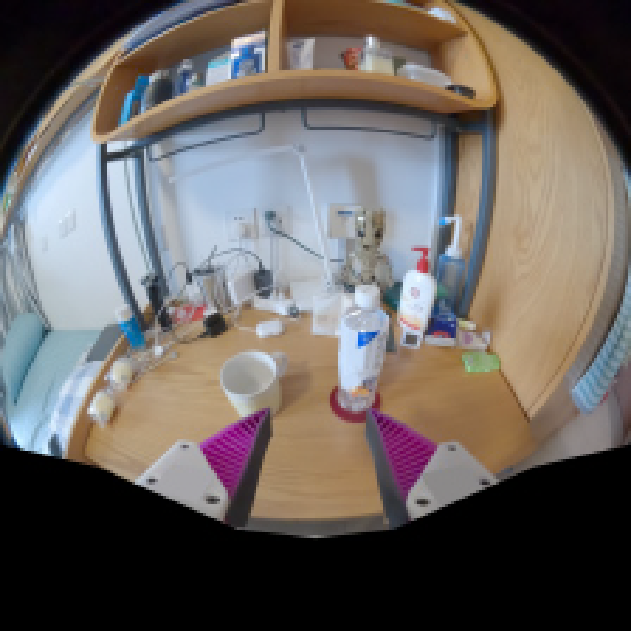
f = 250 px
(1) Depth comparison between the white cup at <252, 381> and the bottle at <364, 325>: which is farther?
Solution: Depth comparison of the white cup at <252, 381> and the bottle at <364, 325>: the farther is the white cup.
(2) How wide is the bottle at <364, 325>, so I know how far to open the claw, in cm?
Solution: Measured across, the bottle at <364, 325> comes to 5.6 centimetres.
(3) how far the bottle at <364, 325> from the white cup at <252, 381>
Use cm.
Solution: The distance from the bottle at <364, 325> to the white cup at <252, 381> is 22.5 centimetres.
